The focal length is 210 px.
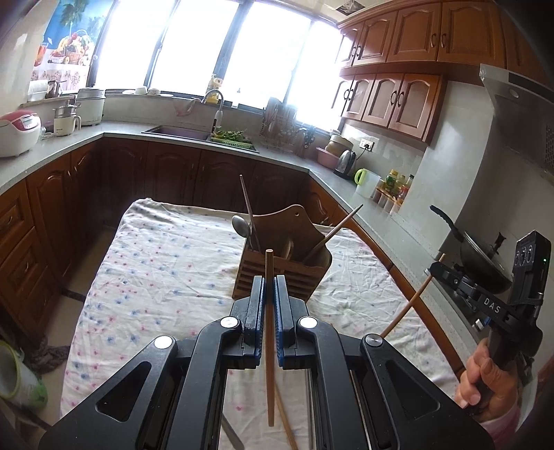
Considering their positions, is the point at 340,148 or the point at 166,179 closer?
the point at 166,179

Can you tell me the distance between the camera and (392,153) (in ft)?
4.336

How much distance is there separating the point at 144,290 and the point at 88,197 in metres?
1.204

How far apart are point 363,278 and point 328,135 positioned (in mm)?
1749

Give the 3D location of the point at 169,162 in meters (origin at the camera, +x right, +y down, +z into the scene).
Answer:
(-0.609, -0.409, 1.203)

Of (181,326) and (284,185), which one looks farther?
(284,185)

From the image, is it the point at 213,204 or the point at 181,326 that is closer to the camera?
the point at 181,326

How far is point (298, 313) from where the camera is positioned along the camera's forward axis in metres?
0.085

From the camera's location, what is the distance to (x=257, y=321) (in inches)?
3.06

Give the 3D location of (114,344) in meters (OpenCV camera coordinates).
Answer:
(-0.224, 0.172, 0.219)

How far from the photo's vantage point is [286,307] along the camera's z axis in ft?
0.283

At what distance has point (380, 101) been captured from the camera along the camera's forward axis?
110.2 cm

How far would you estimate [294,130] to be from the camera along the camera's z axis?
5.226 feet

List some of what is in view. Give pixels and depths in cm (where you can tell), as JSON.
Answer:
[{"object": "wooden chopstick", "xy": [269, 346]}, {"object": "wok", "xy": [484, 253]}, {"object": "grey counter", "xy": [230, 150], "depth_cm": 123.9}, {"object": "wooden utensil holder", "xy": [288, 255], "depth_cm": 33.5}, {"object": "metal spoon", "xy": [241, 225], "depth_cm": 30.0}, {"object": "cloth-covered table", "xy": [166, 263], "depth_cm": 40.1}]

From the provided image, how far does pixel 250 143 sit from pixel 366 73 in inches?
43.23

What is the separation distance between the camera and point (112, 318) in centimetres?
25.2

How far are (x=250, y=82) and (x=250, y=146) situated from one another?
2.535ft

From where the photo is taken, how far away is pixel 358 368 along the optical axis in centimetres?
5.9
